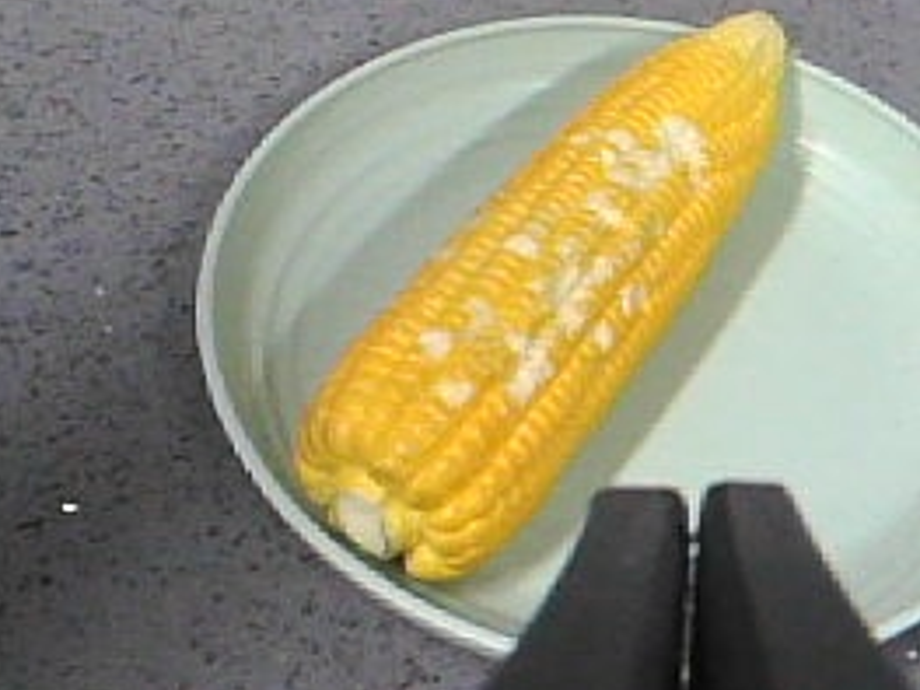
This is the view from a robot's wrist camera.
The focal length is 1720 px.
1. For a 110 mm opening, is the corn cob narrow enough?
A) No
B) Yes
B
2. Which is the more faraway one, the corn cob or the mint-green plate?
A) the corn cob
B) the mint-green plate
B
